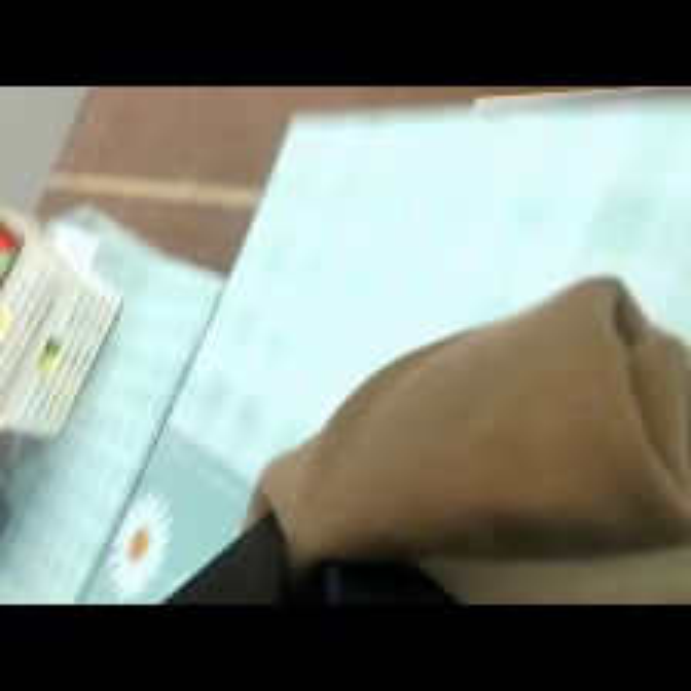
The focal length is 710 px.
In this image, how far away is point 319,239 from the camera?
0.710 meters

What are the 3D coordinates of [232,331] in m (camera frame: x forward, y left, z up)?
(0.772, 0.073, 0.057)

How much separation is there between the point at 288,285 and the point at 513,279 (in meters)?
0.262

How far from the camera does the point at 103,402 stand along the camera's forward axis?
0.933 metres

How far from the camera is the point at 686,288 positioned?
0.435 meters

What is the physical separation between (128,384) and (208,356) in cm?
16.0

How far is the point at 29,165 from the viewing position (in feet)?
4.398

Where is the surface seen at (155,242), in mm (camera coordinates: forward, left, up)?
(999, 204, 200)

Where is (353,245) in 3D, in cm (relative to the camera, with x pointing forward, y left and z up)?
(67.0, -5.0, 13.2)

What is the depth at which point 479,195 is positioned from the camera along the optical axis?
0.580 meters

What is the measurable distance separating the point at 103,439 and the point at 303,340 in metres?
0.353

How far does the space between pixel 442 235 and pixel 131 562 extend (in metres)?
0.481

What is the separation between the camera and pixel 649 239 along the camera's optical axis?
18.16 inches

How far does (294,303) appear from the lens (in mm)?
707

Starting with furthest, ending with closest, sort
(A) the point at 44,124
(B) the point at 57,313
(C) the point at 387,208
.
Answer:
1. (A) the point at 44,124
2. (B) the point at 57,313
3. (C) the point at 387,208

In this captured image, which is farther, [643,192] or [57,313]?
[57,313]

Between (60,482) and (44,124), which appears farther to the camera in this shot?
(44,124)

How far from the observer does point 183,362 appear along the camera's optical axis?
821mm

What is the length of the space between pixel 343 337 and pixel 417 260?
0.096 meters

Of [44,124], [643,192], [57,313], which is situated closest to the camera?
[643,192]

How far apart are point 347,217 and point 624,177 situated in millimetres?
270

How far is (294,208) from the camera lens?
756mm
